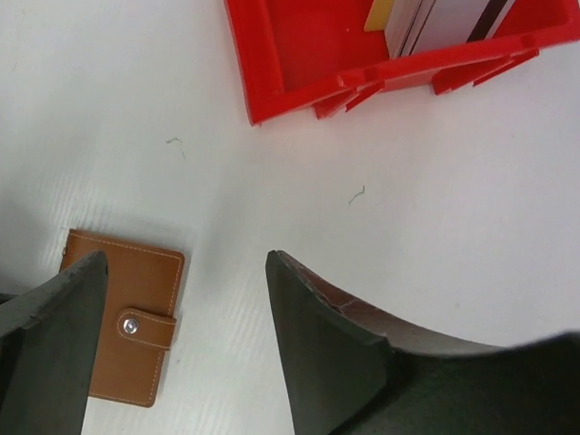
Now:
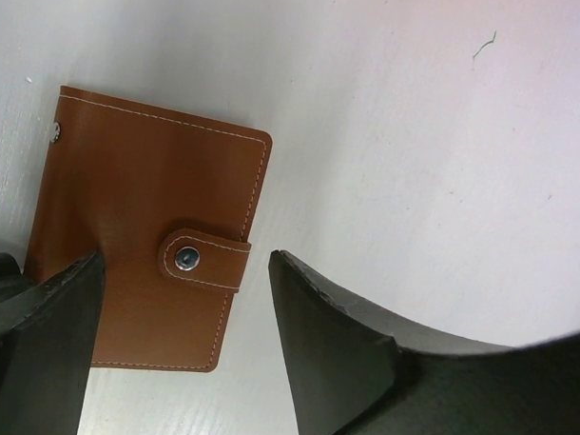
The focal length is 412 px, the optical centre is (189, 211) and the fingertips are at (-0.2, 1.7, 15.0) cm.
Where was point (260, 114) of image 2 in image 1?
[181, 243]
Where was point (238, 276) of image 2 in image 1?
[167, 339]
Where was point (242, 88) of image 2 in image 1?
[171, 229]
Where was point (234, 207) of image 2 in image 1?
[162, 297]
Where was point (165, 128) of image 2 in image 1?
[122, 251]
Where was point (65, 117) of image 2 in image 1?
[70, 245]
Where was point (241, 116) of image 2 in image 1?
[169, 244]
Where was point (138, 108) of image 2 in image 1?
[112, 241]
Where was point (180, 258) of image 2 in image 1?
[126, 325]
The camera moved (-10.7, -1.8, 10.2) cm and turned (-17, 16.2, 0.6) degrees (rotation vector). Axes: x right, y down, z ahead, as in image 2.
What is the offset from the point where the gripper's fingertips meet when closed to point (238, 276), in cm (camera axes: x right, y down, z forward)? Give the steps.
In image 1: (167, 339)
Lens distortion: small
Without the rotation = (167, 339) rotated by (17, -16.2, -0.6) degrees = (49, 216)
Shift in x = 49 - 238 = -189 px
Pixels from centre = 49 - 189 = -140 px
Depth = (focal length * move right - pixels from centre * move ahead) / shift = (412 * (-10.7) - (-140) * 10.2) / (-189) = (-4408.4 - (-1428)) / (-189) = -2980.4 / (-189) = 15.8 cm
Right of the camera = (x - centre x) * depth / focal length = (238 - 189) * 15.8 / 412 = 1.9 cm
Down from the camera = (y - centre y) * depth / focal length = (276 - 211) * 15.8 / 412 = 2.5 cm
From the fingertips = (right, down, depth) - fingertips = (1.9, 2.5, 15.8) - (-0.2, 1.7, 15.0) = (2.1, 0.8, 0.8) cm
Would closing now pinch that exact spot? maybe
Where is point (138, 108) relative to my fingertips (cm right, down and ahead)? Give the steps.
In image 1: (112, 241)
Lens distortion: small
Without the rotation = (112, 241) rotated by (17, -16.2, -0.6) degrees = (-24, 115)
Shift in x = -24 - 138 = -162 px
Pixels from centre = -24 - 189 = -213 px
Depth = (focal length * move right - pixels from centre * move ahead) / shift = (412 * (-10.7) - (-213) * 10.2) / (-162) = (-4408.4 - (-2172.6)) / (-162) = -2235.8 / (-162) = 13.8 cm
Right of the camera = (x - centre x) * depth / focal length = (138 - 189) * 13.8 / 412 = -1.7 cm
Down from the camera = (y - centre y) * depth / focal length = (108 - 211) * 13.8 / 412 = -3.5 cm
From the fingertips = (right, down, depth) - fingertips = (-1.7, -3.5, 13.8) - (-0.2, 1.7, 15.0) = (-1.5, -5.2, -1.2) cm
Would closing now pinch that exact spot? no
